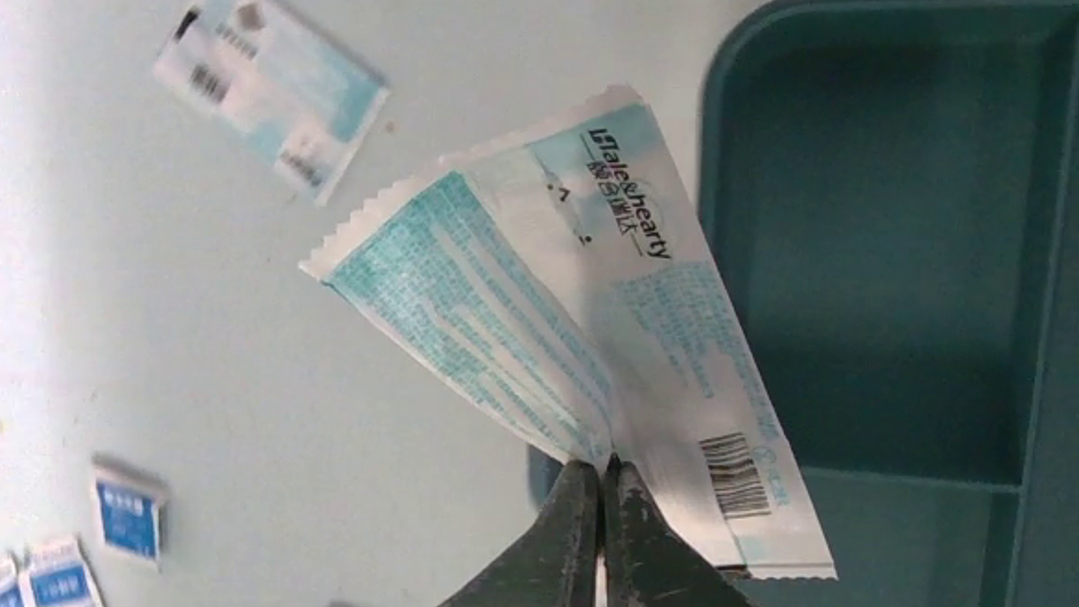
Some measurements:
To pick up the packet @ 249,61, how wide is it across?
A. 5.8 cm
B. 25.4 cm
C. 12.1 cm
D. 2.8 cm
A
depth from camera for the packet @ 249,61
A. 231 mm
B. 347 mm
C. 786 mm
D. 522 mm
B
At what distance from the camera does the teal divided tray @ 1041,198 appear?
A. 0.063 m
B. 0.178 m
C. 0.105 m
B
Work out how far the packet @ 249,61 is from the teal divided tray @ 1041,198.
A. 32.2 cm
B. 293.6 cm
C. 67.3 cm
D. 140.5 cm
A
